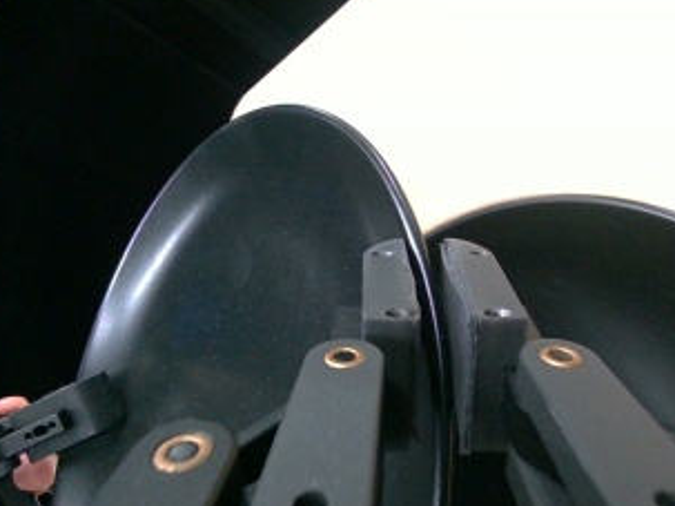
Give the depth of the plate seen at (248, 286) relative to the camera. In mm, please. 205 mm
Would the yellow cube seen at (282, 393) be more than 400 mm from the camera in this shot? no yellow cube in view
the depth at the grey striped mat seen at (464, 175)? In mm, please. grey striped mat not found
